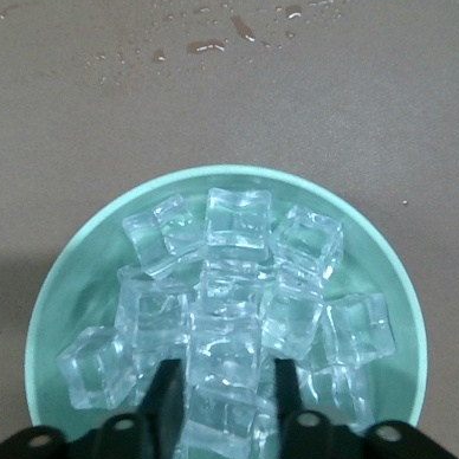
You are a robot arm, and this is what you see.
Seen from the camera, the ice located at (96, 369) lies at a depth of 16.1 cm.
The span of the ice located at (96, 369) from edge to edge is 2.3 cm.
